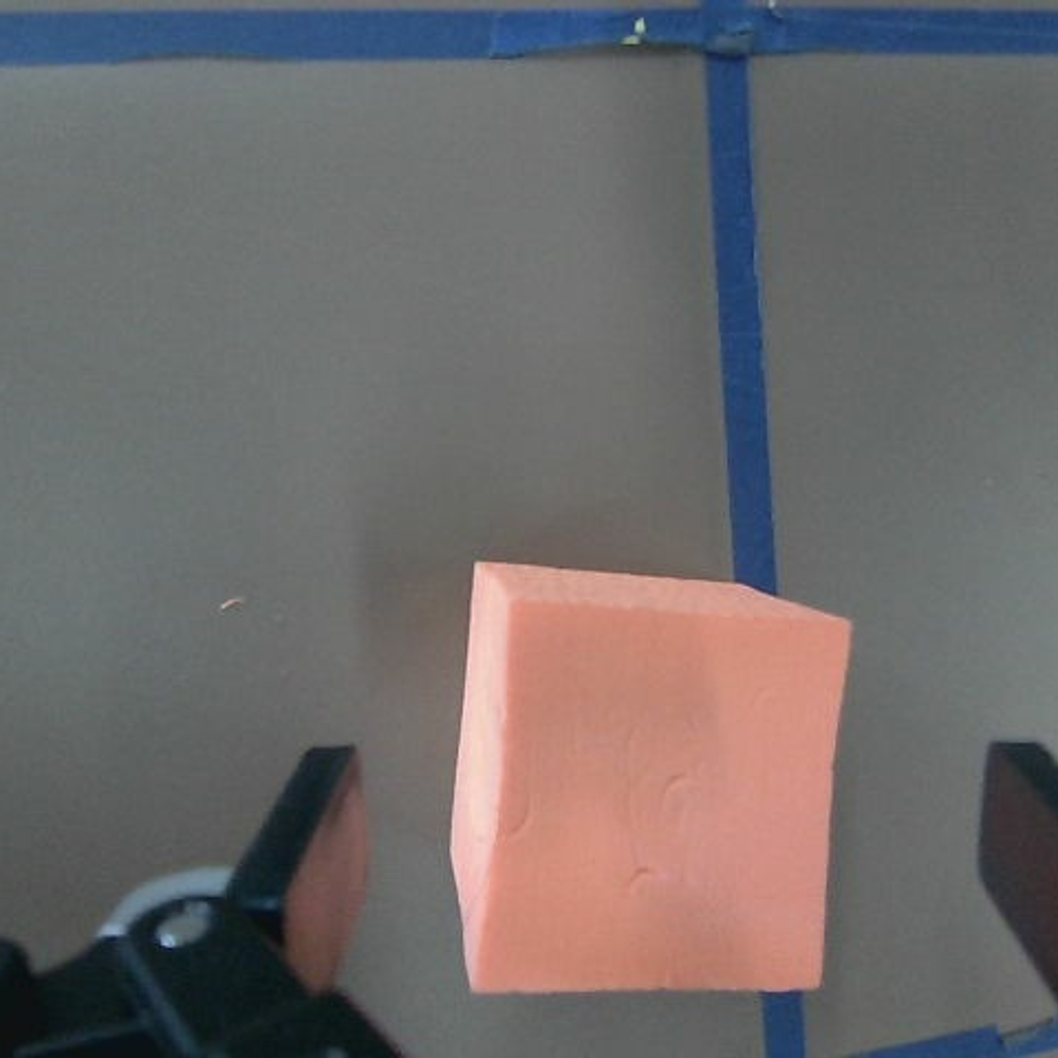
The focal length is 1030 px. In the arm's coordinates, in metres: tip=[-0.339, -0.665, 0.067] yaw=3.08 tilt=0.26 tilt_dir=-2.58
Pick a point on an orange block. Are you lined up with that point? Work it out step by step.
Orange block: pixel (644, 776)
Where the gripper would land: (662, 767)
Offset right in the image ~ -0.003 m
Offset up in the image ~ -0.001 m
Image right, in the arm's axes = (cos(yaw), sin(yaw)) = (cos(3.08), sin(3.08)) = (-0.998, 0.062)
Image up, in the arm's axes = (-sin(yaw), cos(yaw)) = (-0.062, -0.998)
Move = offset right * image right + offset up * image up = -0.003 * (-0.998, 0.062) + (-0.001) * (-0.062, -0.998) = (0.003, 0.001) m
Goal = tip + move = (-0.339, -0.665) + (0.003, 0.001) = (-0.336, -0.664) m
Distance to move = sqrt(0.003**2 + 0.001**2) = 0.003 m
Lined up (within 0.02 m)? 0.003 < 0.02, so yes
